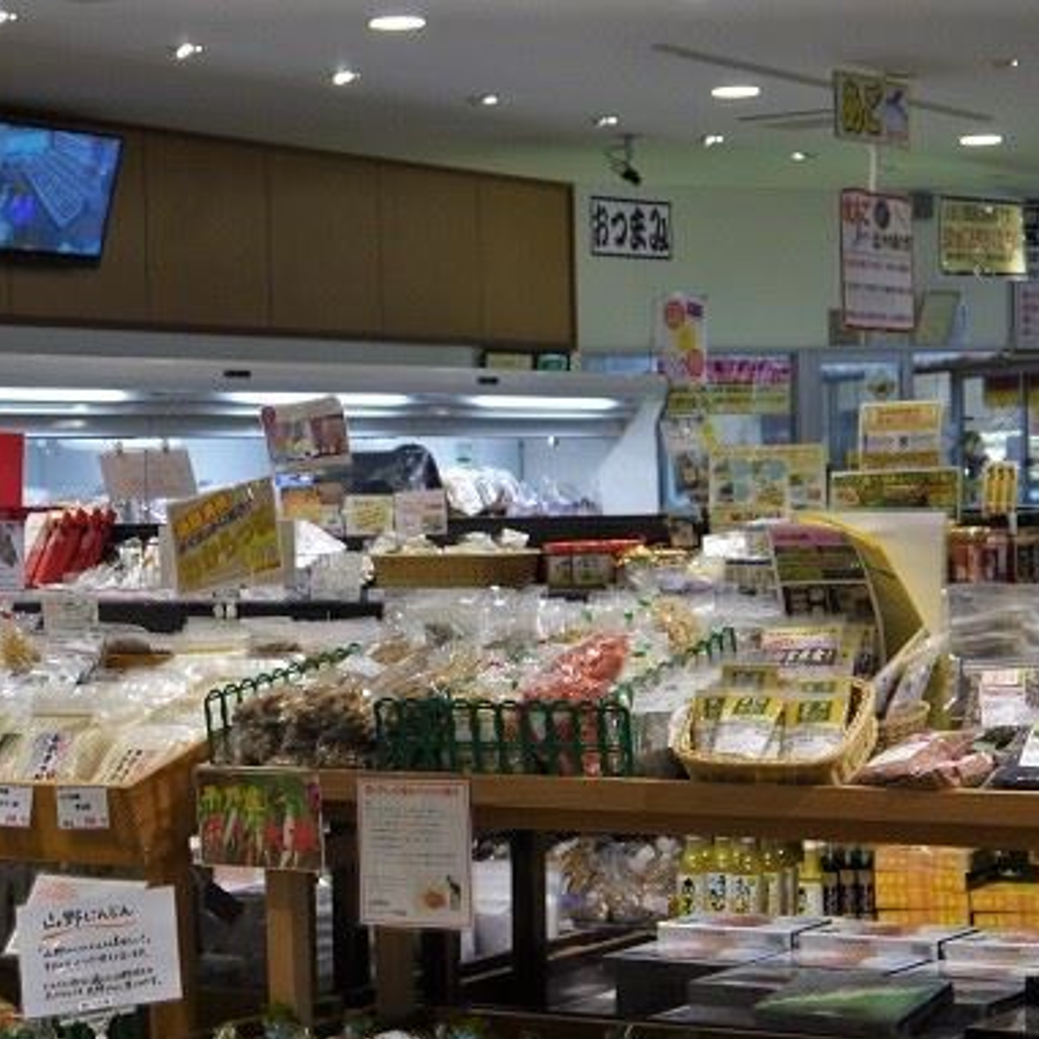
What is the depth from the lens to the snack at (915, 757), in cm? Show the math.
Opposite edges: (857, 771), (996, 764)
True size parallel to the image plane ≈ 20.0 cm
Size in pixels = √((996 - 857)² + (771 - 764)²) = 139 px
Focal length ≈ 3130 px
Distance from the camera = focal length · true size / size in pixels = 3130 · 20.0 / 139 = 450.4 cm
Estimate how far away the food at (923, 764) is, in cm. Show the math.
Opposite edges: (856, 772), (996, 764)
True size parallel to the image plane ≈ 20.2 cm
Size in pixels = √((996 - 856)² + (772 - 764)²) = 140 px
Distance from the camera = focal length · true size / size in pixels = 3130 · 20.2 / 140 = 451.6 cm
